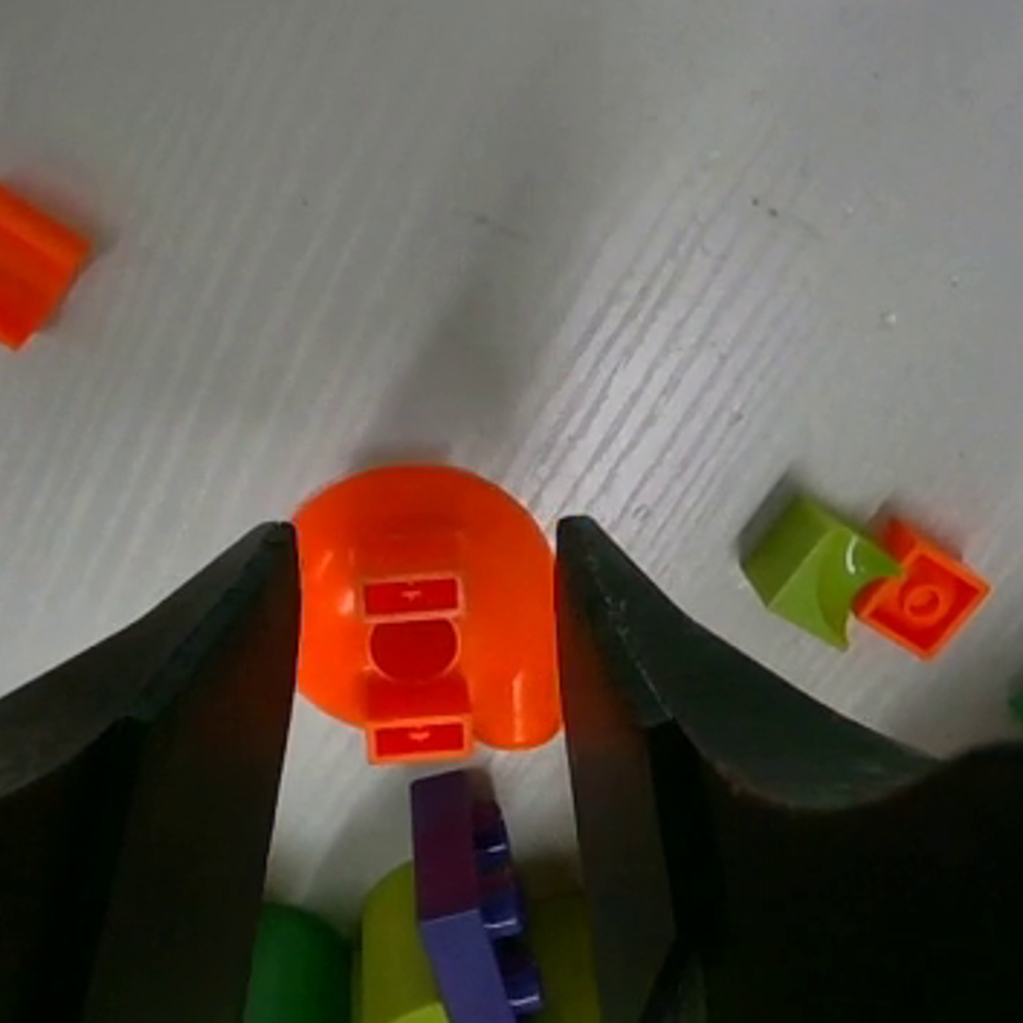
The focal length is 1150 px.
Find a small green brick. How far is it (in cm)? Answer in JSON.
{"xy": [812, 566], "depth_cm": 17.3}
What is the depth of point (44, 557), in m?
0.17
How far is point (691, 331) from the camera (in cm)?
17.0
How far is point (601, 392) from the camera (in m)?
0.17
